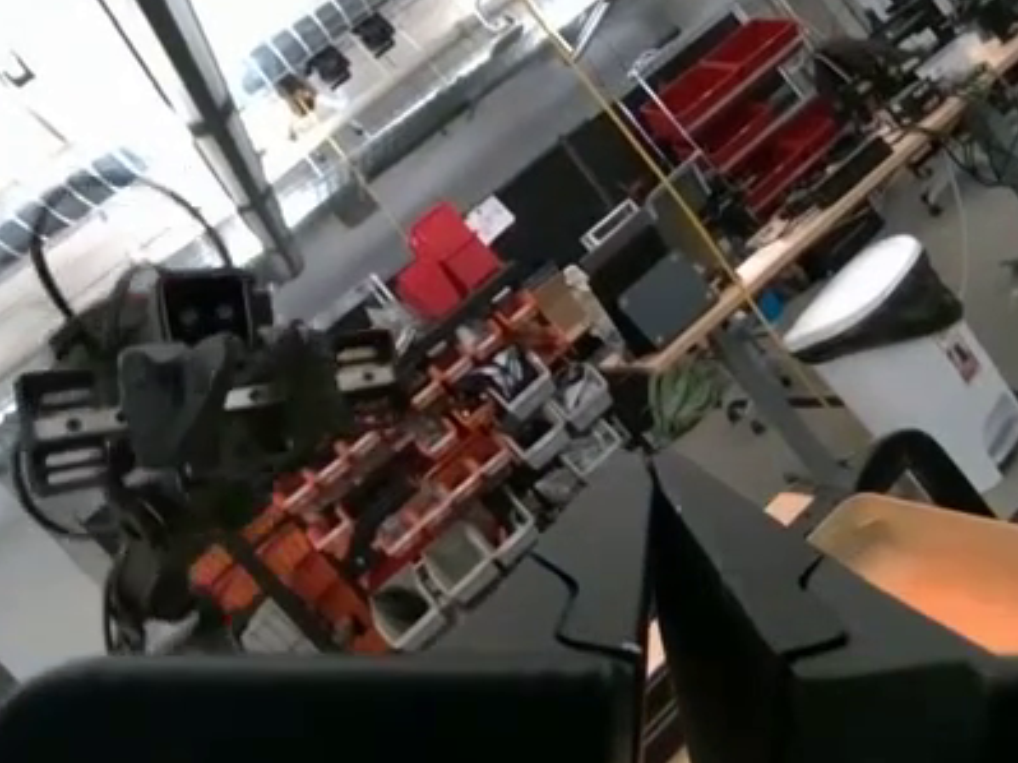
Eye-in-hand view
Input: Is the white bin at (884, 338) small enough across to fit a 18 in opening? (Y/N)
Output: Y
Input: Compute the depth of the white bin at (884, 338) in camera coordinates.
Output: 201.8 cm
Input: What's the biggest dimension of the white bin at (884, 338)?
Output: 63.2 cm
